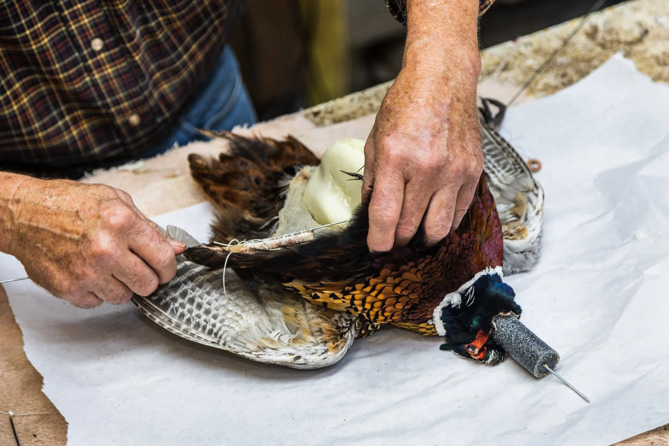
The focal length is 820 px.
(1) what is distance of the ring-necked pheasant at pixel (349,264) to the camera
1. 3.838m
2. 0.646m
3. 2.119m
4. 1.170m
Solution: 2. 0.646m
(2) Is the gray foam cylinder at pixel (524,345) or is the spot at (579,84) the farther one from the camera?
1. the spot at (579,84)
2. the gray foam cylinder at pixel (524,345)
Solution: 1. the spot at (579,84)
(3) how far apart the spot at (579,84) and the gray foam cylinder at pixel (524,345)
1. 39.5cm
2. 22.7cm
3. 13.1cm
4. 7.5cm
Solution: 1. 39.5cm
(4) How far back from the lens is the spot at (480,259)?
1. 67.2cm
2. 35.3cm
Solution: 1. 67.2cm
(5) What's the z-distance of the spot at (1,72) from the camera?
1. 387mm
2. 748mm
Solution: 2. 748mm
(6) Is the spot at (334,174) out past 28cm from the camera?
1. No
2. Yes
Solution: 2. Yes
